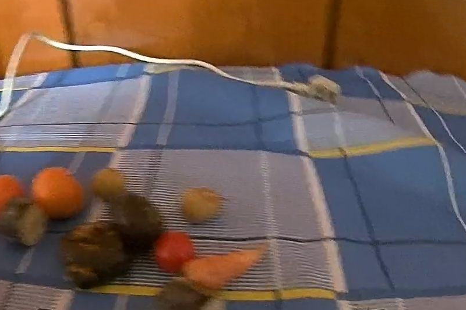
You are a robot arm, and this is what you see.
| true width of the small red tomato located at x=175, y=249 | 1.0 in |
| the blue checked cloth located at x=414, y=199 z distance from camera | 10.8 in |
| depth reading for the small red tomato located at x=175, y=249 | 8.4 in |
